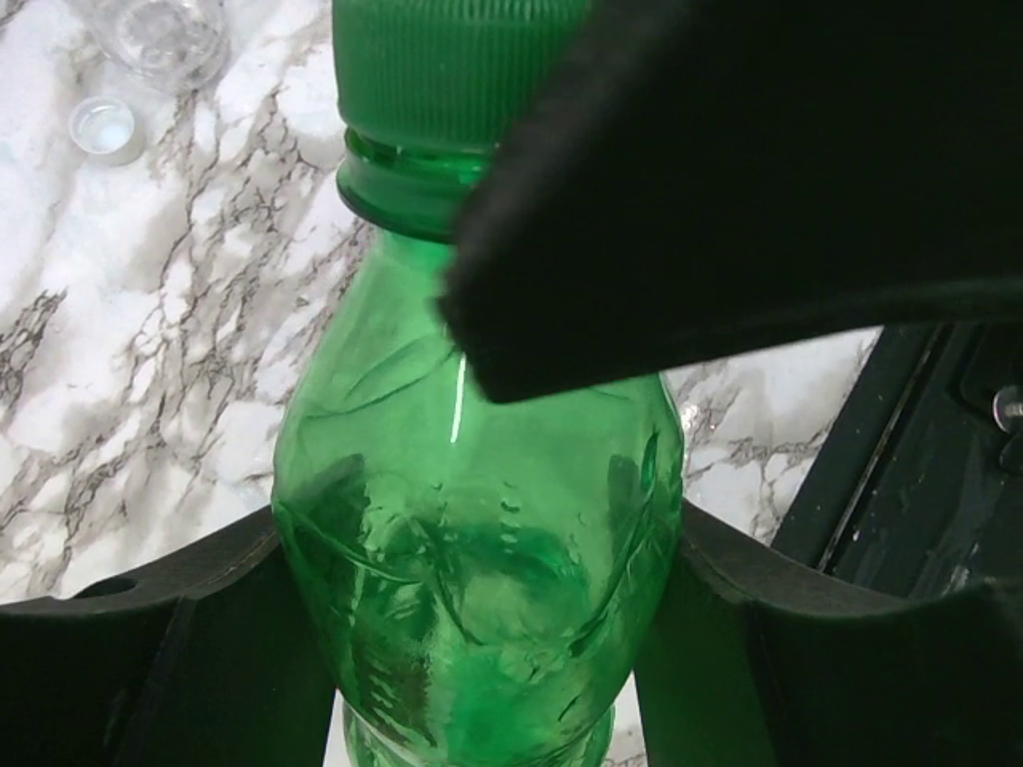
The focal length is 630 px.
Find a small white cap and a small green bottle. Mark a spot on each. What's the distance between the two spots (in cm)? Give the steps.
Small white cap: pixel (104, 128), depth ≈ 32.4 cm
Small green bottle: pixel (481, 547), depth ≈ 7.1 cm
Gap across the image ≈ 26.2 cm
Depth gap = 32.4 − 7.1 = 25.3 cm
Total distance = √(gap across the image² + depth gap²) = √(26.2² + 25.3²) = 36.4 cm
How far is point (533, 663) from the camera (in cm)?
7.7
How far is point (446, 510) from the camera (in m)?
0.070
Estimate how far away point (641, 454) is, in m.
0.078
